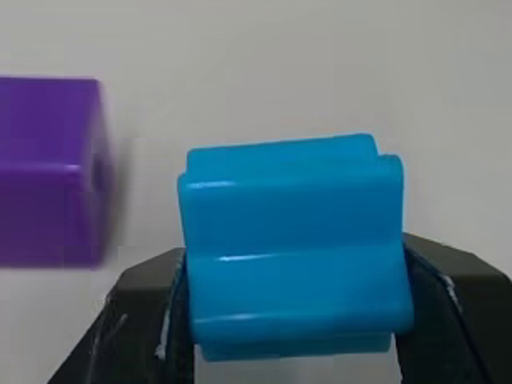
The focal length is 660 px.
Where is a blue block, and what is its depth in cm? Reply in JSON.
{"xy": [290, 223], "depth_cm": 8.8}
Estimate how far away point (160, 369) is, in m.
0.068
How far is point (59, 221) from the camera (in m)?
0.126
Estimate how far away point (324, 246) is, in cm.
8.9
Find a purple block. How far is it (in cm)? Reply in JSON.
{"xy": [17, 169], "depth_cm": 11.6}
